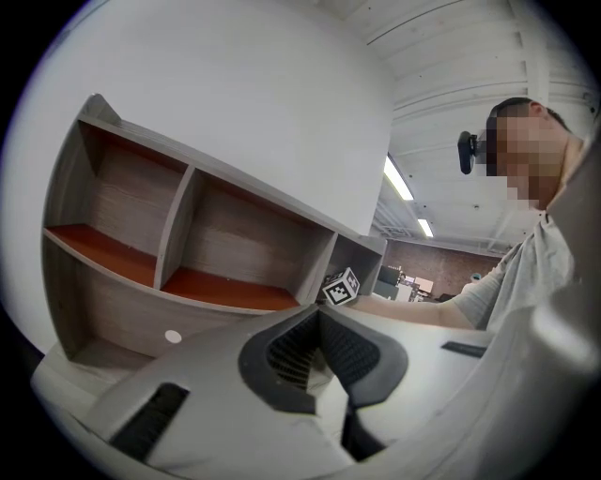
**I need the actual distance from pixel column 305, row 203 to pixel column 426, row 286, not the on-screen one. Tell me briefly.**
Pixel column 305, row 203 and pixel column 426, row 286 sit about 556.3 cm from each other.

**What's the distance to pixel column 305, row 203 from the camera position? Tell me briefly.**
The distance between the lens and pixel column 305, row 203 is 43.8 cm.

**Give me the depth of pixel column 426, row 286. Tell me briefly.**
The camera sees pixel column 426, row 286 at a depth of 381.7 cm.

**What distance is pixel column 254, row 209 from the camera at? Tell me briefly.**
The range from the camera to pixel column 254, row 209 is 34.9 cm.

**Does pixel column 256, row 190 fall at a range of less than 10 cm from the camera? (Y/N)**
N

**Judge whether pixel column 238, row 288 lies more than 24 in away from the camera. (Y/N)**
N

